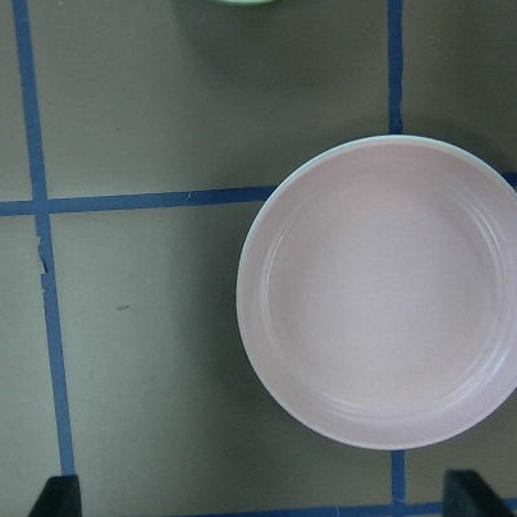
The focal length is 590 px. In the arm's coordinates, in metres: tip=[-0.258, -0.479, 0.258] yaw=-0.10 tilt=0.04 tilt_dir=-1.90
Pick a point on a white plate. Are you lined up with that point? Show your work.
White plate: pixel (394, 287)
Where the gripper would land: (232, 302)
Offset right in the picture ≈ 0.112 m
Offset up in the picture ≈ 0.011 m
Picture right, in the arm's axes = (cos(yaw), sin(yaw)) = (cos(-0.10), sin(-0.10)) = (0.995, -0.100)
Picture up, in the arm's axes = (-sin(yaw), cos(yaw)) = (0.100, 0.995)
Move = offset right × picture right + offset up × picture up = 0.112 × (0.995, -0.100) + 0.011 × (0.100, 0.995) = (0.113, 0.000) m
Goal = tip + move = (-0.258, -0.479) + (0.113, 0.000) = (-0.145, -0.479) m
Distance to move = √(0.113² + 0.000²) = 0.113 m
Lined up (within 0.02 m)? 0.113 ≥ 0.02, so no
